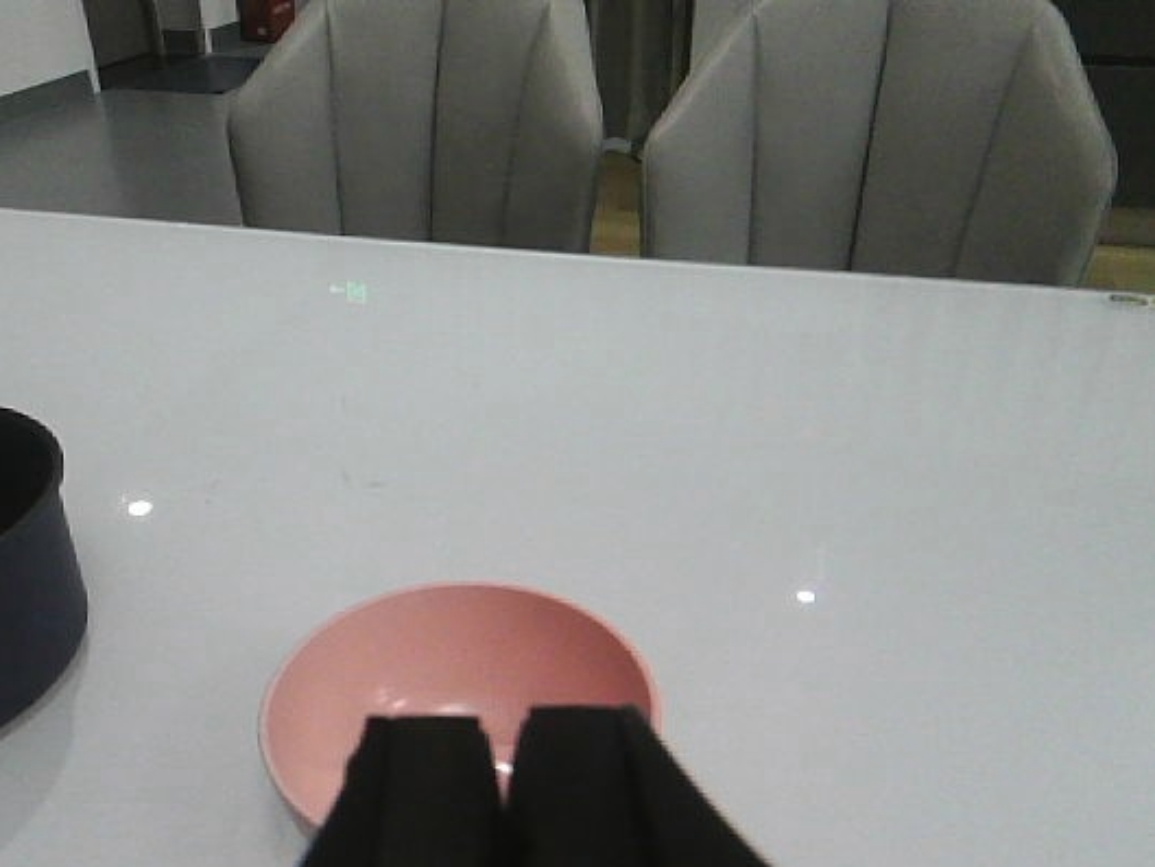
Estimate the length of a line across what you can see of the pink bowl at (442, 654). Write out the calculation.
Physical span: about 13.3 cm
Edges: (261, 732), (628, 644)
Apparent span = sqrt((628 - 261)^2 + (732 - 644)^2) = 377 px
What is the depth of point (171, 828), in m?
0.397
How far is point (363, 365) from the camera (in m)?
0.734
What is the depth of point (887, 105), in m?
1.195
